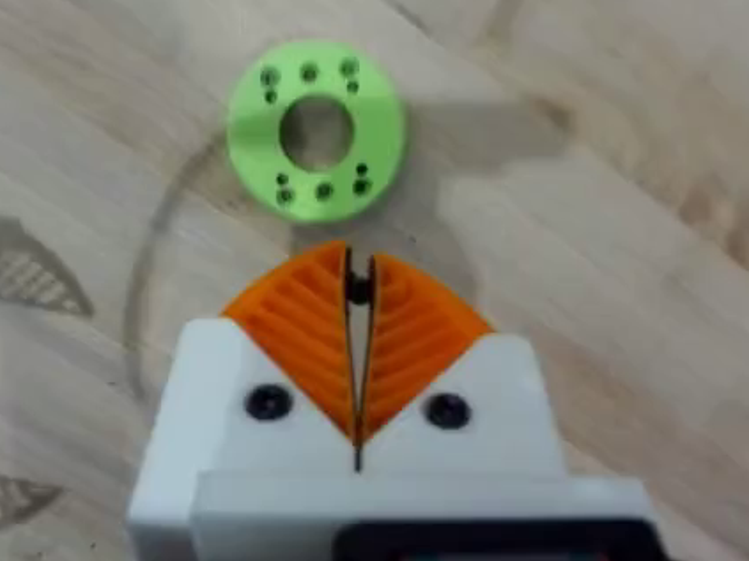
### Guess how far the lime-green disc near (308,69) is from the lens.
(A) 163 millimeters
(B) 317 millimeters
(B)

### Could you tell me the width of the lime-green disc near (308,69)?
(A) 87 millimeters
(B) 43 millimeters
(A)

